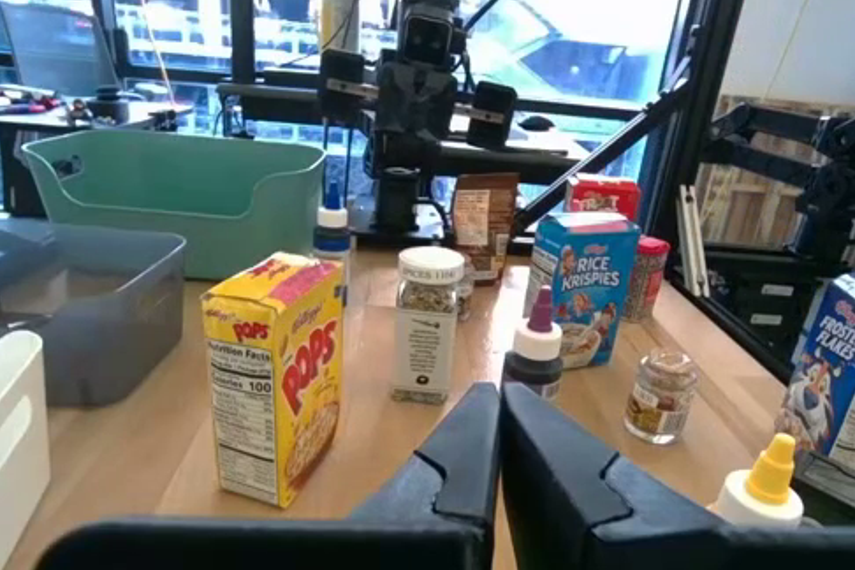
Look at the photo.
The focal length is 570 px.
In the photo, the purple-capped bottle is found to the right of the gripper.
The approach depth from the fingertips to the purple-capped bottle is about 0.201 meters.
